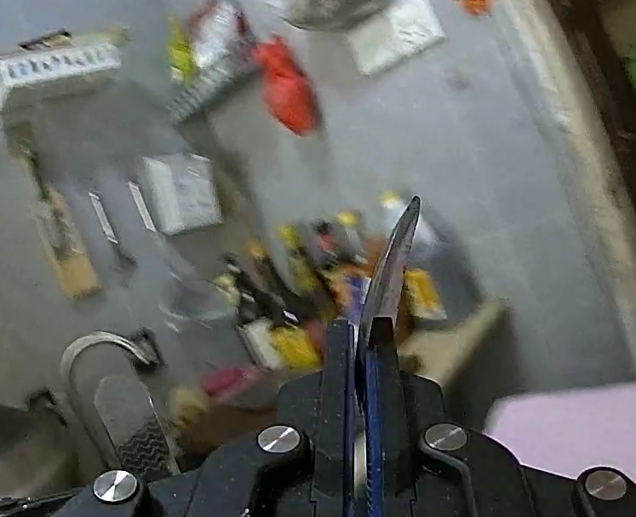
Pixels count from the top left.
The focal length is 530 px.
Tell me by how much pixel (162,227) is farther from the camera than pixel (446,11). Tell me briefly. Around 30.0 centimetres, I think.
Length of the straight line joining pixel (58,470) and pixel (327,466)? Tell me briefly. The distance is about 59.2 centimetres.
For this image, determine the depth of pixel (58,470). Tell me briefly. Estimated at 53.2 centimetres.
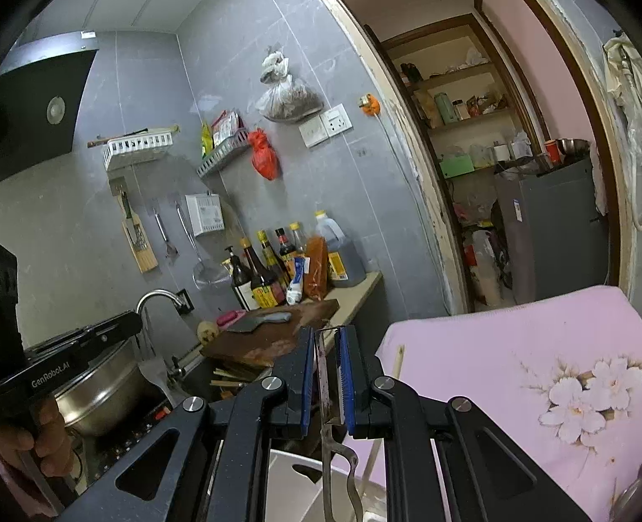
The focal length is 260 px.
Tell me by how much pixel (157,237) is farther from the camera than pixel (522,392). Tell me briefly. Around 53.6 centimetres, I think.
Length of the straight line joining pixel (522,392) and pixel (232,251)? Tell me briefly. The distance is about 90.4 centimetres.
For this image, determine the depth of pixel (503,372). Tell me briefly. Estimated at 26.1 centimetres.
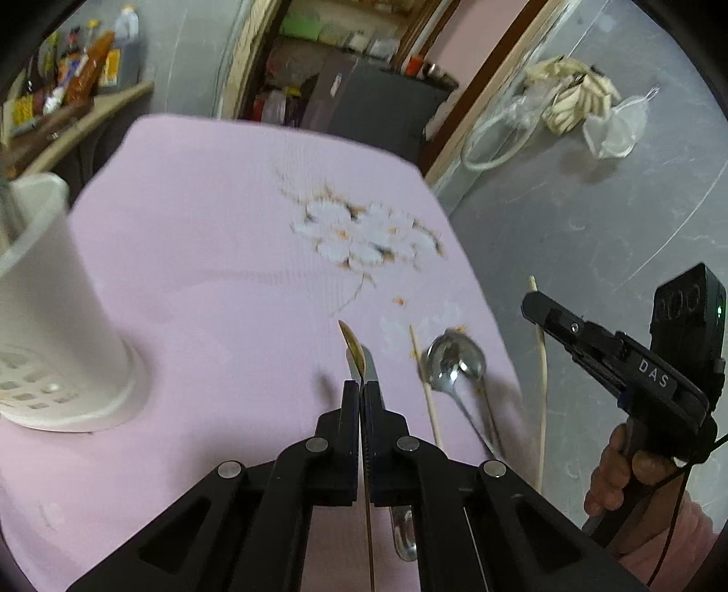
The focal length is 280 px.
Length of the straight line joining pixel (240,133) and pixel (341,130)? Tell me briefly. The distance is about 83.7 centimetres.
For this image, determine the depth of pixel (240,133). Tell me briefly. Estimated at 30.6 centimetres.
